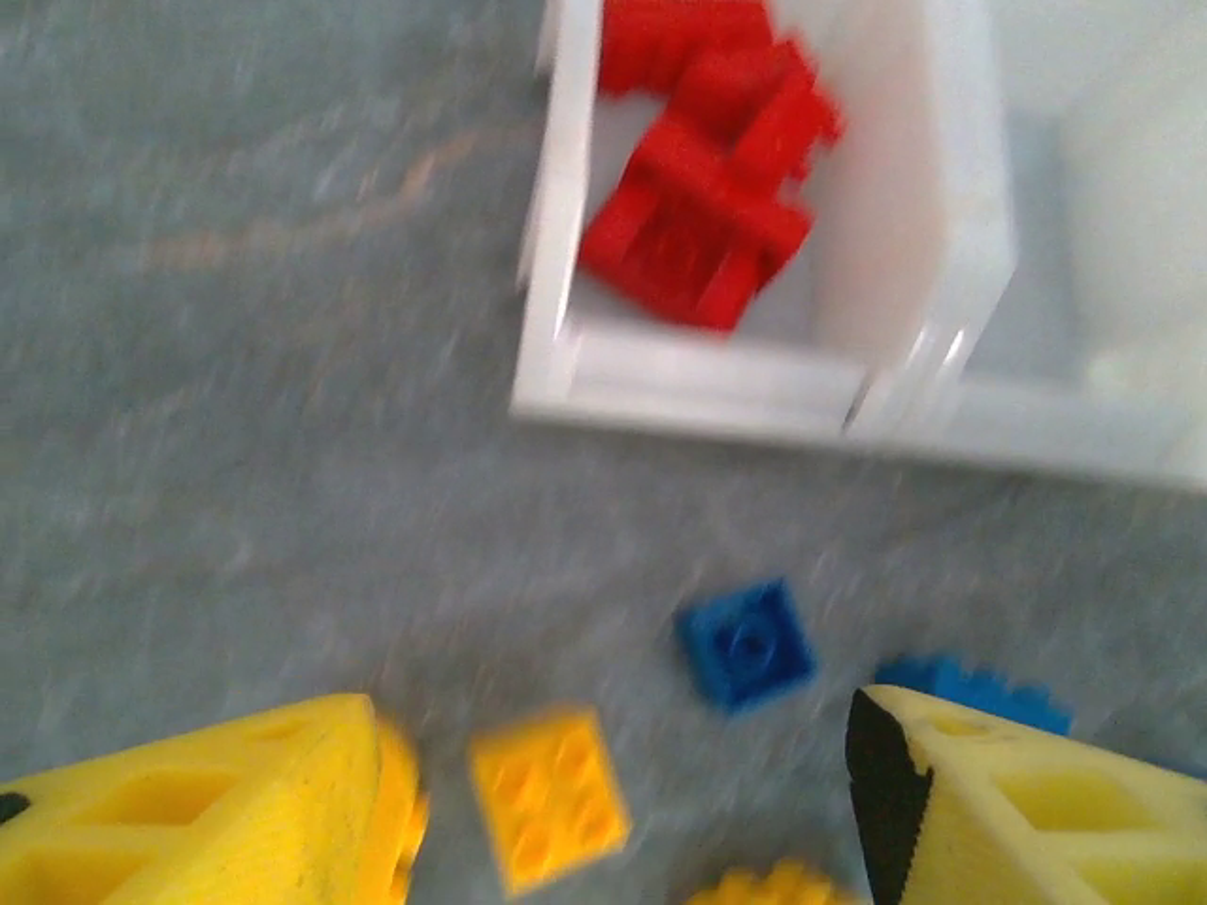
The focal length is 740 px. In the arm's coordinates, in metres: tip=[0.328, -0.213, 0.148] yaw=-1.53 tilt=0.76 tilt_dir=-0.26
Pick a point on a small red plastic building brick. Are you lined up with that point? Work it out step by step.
Small red plastic building brick: pixel (651, 42)
Where the gripper would land, going straight down: (487, 689)
Offset right in the picture ≈ 0.048 m
Offset up in the picture ≈ 0.217 m
Picture right, in the arm's axes = (cos(yaw), sin(yaw)) = (cos(-1.53), sin(-1.53)) = (0.041, -0.999)
Picture up, in the arm's axes = (-sin(yaw), cos(yaw)) = (0.999, 0.041)
Move = offset right × picture right + offset up × picture up = 0.048 × (0.041, -0.999) + 0.217 × (0.999, 0.041) = (0.219, -0.039) m
Target = tip + move = (0.328, -0.213) + (0.219, -0.039) = (0.547, -0.252) m
Length of the move = √(0.219² + (-0.039)²) = 0.222 m
Lined up (within 0.02 m)? 0.222 ≥ 0.02, so no
